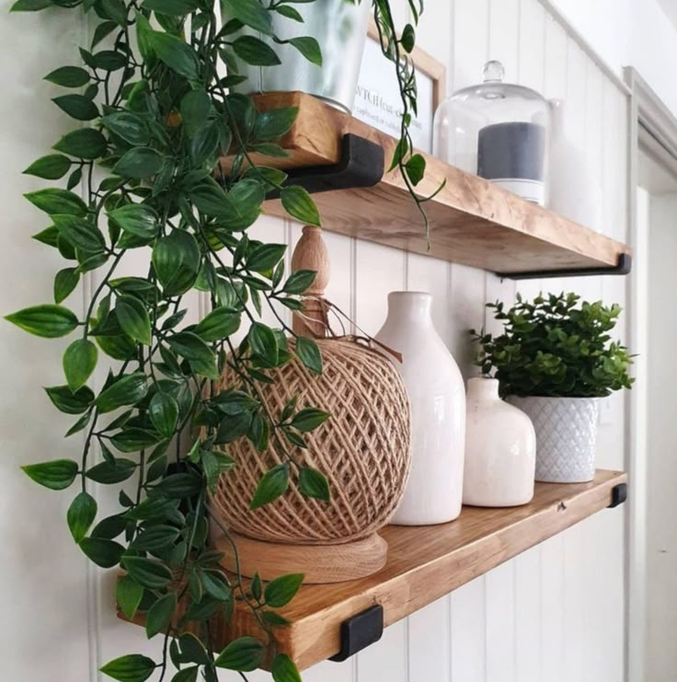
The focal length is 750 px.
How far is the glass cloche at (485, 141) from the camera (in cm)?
92.5
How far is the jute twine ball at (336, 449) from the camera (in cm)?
53.6
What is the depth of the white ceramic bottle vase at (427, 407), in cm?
75.1
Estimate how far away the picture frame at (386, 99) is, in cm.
81.8
